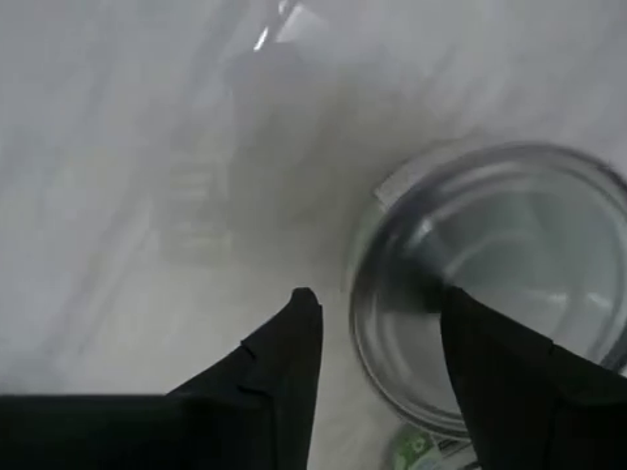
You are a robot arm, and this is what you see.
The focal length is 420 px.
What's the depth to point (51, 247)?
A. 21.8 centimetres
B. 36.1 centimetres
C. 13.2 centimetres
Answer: C.
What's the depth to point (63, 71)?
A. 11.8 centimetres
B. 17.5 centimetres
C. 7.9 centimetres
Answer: A.
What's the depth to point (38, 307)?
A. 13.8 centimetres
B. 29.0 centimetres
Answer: A.
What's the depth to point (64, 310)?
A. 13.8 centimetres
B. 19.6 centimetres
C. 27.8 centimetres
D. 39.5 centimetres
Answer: A.
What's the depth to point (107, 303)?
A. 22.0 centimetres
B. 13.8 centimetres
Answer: B.
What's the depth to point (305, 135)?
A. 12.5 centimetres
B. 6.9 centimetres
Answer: A.
